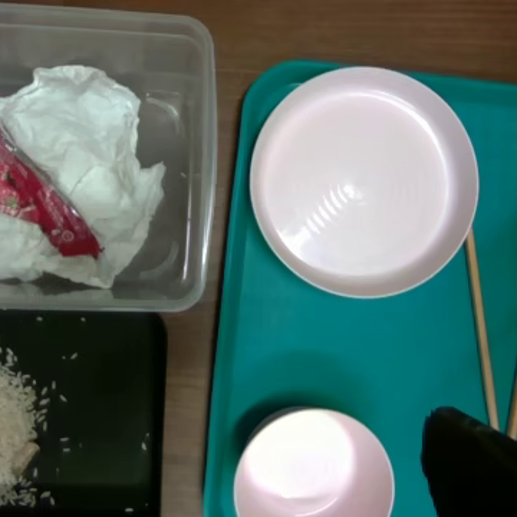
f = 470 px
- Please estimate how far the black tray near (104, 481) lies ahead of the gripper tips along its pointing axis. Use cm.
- 19.2 cm.
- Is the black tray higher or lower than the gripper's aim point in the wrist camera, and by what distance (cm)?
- 26.0 cm down.
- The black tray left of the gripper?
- Yes.
